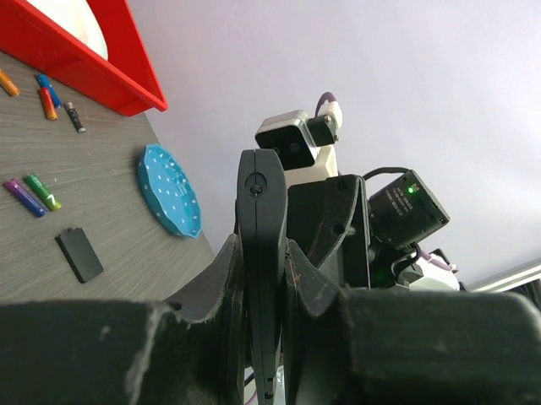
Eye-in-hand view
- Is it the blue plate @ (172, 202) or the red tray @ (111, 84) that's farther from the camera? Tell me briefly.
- The blue plate, by depth.
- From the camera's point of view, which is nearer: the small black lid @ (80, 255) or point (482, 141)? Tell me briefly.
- The small black lid @ (80, 255), I think.
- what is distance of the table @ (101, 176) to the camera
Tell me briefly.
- The camera is 46.1 centimetres from the table @ (101, 176).
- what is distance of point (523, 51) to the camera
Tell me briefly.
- Around 70.8 centimetres.
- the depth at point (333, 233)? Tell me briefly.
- About 21.1 centimetres from the camera.
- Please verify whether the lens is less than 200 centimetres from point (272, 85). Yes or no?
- yes
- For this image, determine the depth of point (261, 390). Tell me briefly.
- The depth is 11.7 centimetres.
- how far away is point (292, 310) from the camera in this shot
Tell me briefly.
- About 7.3 centimetres from the camera.
